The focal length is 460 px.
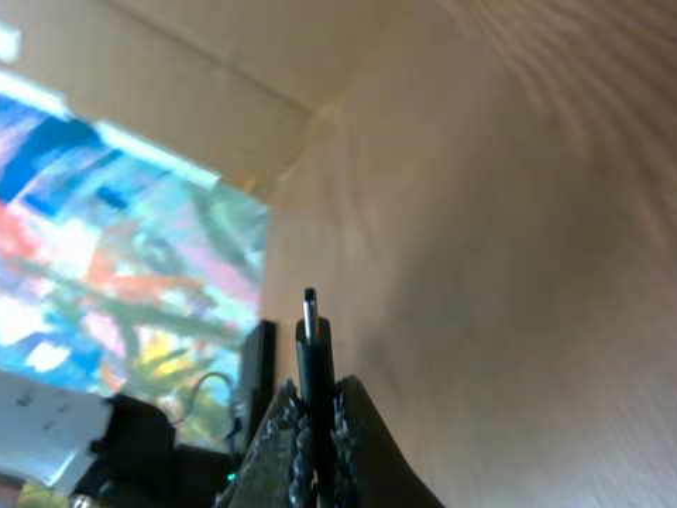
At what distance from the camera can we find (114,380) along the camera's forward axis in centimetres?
129.4

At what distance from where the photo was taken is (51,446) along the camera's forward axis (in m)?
0.34

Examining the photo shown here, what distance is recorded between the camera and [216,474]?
420mm

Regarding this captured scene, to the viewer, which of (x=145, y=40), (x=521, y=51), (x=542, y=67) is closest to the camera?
(x=542, y=67)

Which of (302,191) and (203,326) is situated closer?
(302,191)

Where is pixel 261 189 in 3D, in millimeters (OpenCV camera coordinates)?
(-151, -125, 883)

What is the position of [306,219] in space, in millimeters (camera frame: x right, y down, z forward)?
(-46, -49, 648)

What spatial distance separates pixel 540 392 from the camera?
23.7 centimetres

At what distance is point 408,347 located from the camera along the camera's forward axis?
34.2cm

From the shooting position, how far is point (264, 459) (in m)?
0.07

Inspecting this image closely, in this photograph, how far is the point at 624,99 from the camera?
0.864 ft

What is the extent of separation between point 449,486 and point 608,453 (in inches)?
3.66

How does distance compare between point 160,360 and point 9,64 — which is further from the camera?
point 160,360

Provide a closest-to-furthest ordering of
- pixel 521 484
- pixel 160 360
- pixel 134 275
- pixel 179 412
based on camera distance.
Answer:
pixel 521 484
pixel 134 275
pixel 160 360
pixel 179 412

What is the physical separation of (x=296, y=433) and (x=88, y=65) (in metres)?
0.83

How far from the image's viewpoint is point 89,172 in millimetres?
848

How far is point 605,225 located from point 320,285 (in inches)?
12.64

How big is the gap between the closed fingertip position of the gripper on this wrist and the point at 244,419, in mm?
441

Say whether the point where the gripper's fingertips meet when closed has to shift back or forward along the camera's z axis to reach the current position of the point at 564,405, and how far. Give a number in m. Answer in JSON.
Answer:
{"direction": "forward", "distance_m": 0.129}

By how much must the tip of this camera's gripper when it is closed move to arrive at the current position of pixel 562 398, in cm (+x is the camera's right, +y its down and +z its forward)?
(11.4, 3.5, 13.2)

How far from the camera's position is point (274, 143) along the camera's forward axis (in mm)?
817

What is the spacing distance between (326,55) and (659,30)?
1.755 ft

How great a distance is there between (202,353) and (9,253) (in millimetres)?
525

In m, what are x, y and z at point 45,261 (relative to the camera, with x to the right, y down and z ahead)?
(-0.665, 0.018, 0.991)

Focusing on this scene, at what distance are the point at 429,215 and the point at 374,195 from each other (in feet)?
0.38

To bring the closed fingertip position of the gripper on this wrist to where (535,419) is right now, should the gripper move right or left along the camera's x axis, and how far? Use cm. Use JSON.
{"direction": "right", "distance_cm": 10.4}
